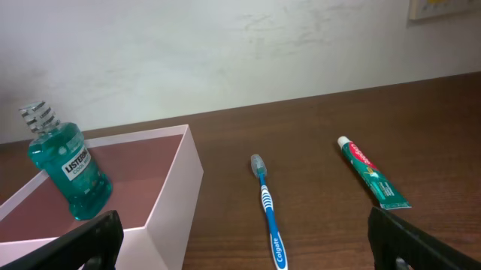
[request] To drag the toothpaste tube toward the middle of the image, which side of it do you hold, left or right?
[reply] left
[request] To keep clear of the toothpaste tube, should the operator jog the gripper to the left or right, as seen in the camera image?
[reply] left
